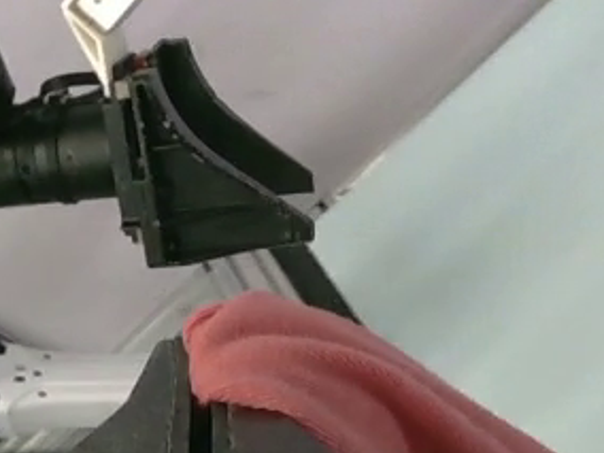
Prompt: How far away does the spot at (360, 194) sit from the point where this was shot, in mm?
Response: 863 mm.

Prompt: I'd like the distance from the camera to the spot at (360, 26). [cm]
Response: 91.1 cm.

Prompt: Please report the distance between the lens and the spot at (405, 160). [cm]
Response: 84.5 cm.

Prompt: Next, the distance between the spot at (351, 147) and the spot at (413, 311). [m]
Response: 0.247 m.

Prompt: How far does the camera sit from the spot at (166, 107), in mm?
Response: 394 mm.

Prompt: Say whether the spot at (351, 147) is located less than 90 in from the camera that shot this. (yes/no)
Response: Yes.

